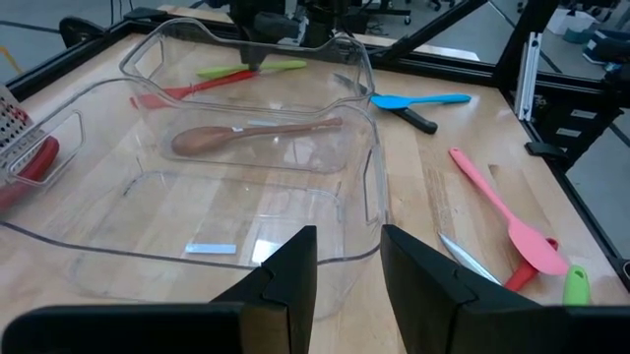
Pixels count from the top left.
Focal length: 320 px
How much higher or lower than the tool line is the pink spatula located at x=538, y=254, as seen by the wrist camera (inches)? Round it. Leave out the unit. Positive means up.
-4
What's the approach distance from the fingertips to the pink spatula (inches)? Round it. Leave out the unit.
6
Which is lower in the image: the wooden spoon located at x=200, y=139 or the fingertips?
the fingertips
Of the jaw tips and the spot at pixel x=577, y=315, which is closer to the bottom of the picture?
the spot at pixel x=577, y=315
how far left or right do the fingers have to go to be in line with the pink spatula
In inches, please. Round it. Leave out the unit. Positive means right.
+8
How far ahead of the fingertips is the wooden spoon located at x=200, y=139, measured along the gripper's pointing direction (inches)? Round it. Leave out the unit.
12
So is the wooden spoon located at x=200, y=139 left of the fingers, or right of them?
left
